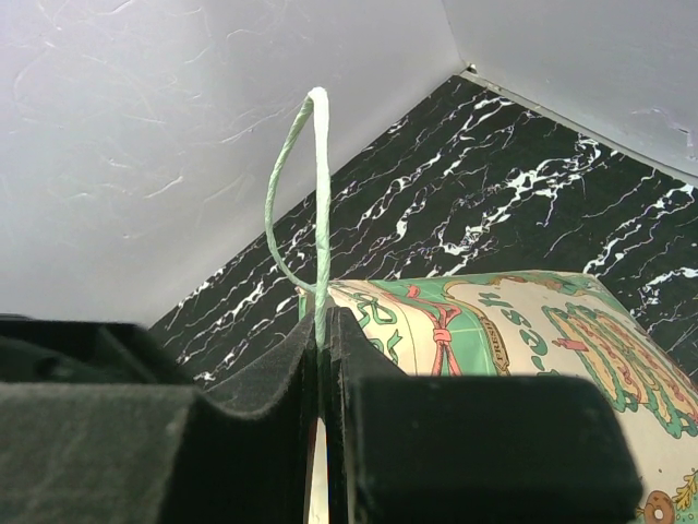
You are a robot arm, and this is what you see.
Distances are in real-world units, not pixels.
The estimated distance from the spot at (519, 38) to the spot at (467, 185) is 19.3 centimetres.
The camera's distance to the spot at (467, 185) comes out to 54.5 centimetres.
The spot at (519, 38) is at a depth of 53.3 centimetres.
The image puts the spot at (265, 270) at a depth of 63.2 centimetres.
